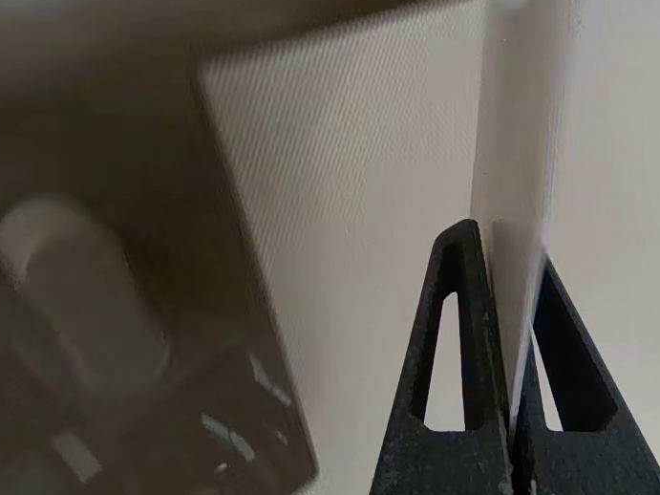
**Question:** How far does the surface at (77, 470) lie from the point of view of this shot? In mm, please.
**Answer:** The surface at (77, 470) sits about 164 millimeters away.

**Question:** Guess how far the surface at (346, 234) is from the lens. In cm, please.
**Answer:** It's about 20.5 centimeters away.

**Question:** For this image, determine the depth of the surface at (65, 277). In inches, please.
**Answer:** Around 5.0 inches.

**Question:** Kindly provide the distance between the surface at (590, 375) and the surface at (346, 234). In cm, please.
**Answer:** About 12.4 centimeters apart.

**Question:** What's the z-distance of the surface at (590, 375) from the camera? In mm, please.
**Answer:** 88 millimeters, roughly.

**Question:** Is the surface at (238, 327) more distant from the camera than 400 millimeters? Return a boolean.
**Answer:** false

